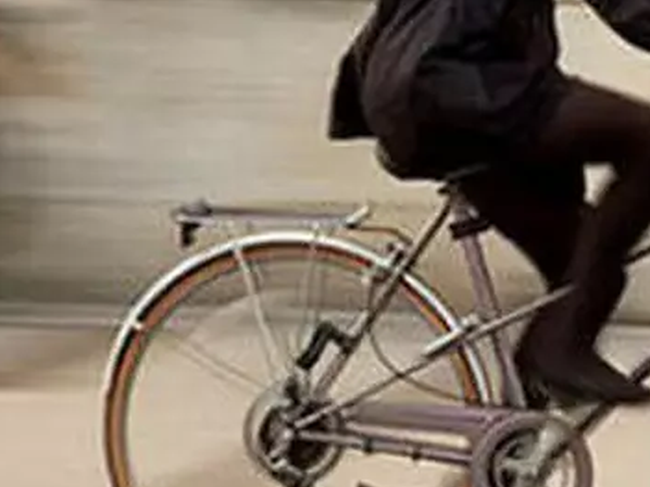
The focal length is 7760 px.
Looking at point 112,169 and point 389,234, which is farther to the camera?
point 112,169

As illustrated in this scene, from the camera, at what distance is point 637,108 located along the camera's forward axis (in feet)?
41.7

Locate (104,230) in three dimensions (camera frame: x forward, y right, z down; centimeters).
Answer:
(1988, -56, -3)

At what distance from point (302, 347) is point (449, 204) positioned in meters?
0.37

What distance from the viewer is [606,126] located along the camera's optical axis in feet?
41.5

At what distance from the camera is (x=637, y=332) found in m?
13.4

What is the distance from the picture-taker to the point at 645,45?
12.2 meters

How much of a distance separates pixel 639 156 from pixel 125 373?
108 cm

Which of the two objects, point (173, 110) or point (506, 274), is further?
point (173, 110)

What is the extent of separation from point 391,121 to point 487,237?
581 millimetres

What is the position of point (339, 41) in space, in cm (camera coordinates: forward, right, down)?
(1980, 4, -52)

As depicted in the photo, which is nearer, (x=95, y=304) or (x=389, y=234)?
(x=389, y=234)

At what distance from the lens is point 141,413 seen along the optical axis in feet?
43.4

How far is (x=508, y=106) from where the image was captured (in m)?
12.6

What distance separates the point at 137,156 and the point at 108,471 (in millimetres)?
6028

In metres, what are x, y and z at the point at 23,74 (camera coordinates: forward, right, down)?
(19.79, -0.77, -0.43)

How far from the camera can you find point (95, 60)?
1994cm

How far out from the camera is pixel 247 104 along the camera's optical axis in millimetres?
19885

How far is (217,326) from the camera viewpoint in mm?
13069

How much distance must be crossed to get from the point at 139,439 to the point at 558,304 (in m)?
0.84

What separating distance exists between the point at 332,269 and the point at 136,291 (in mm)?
6834
